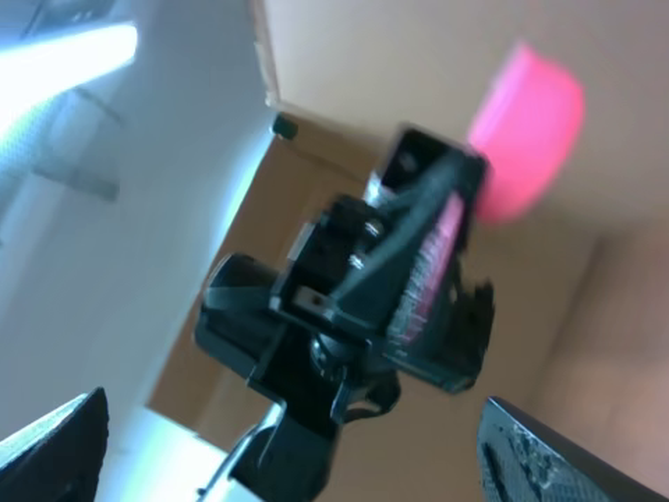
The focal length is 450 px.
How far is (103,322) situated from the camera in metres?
2.161

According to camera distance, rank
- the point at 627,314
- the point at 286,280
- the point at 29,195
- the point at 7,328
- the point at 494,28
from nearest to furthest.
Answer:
the point at 286,280
the point at 494,28
the point at 627,314
the point at 29,195
the point at 7,328

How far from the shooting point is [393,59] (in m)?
0.697

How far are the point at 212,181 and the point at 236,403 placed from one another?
60.88 inches

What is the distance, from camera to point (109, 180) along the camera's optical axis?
224.5cm

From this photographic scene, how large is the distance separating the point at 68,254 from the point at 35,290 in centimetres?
24.4

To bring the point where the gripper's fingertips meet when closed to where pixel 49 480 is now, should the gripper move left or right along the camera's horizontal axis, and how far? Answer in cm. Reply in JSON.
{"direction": "left", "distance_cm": 3.7}

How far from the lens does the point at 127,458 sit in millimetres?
2118

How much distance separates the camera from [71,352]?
213.1 cm

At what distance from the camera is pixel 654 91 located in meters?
0.567

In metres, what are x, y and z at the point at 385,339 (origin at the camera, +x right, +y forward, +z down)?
(0.021, 0.192, 0.037)

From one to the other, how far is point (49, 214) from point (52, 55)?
0.863 meters

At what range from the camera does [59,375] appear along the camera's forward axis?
2114mm

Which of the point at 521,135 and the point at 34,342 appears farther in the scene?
the point at 34,342

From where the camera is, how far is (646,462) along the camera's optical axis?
1.959ft

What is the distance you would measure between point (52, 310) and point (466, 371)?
245.0 cm

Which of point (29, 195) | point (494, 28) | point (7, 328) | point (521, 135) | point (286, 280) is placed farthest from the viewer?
point (7, 328)

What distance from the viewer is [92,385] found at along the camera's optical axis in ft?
6.968

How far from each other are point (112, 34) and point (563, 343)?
6.507 ft

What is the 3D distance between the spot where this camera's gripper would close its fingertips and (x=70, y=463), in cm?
4.2

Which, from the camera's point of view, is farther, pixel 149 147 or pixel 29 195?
pixel 149 147

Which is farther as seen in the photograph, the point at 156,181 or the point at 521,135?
the point at 156,181

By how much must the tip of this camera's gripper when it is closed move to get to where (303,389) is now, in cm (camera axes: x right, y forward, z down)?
(-1.2, 19.9, 5.6)

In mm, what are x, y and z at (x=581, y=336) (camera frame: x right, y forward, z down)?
(455, 877, 159)

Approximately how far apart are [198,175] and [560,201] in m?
1.797

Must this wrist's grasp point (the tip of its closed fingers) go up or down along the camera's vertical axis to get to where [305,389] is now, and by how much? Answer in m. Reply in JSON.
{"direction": "down", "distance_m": 0.056}

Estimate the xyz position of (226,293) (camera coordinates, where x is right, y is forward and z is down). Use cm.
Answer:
(-7.0, 28.6, 2.7)
